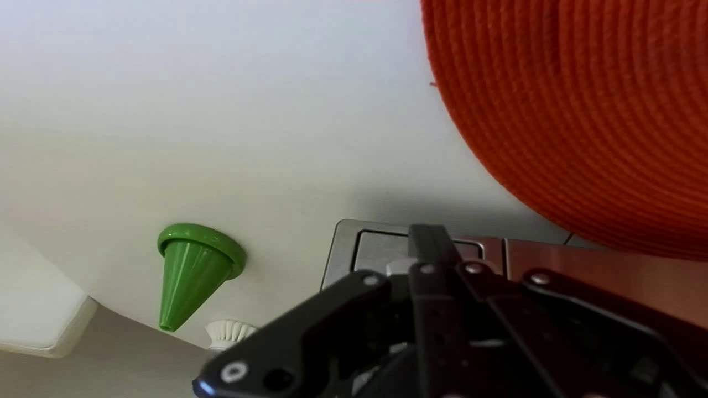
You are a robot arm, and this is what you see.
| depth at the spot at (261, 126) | 215 mm |
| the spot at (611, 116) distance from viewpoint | 171 mm |
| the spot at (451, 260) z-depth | 138 mm |
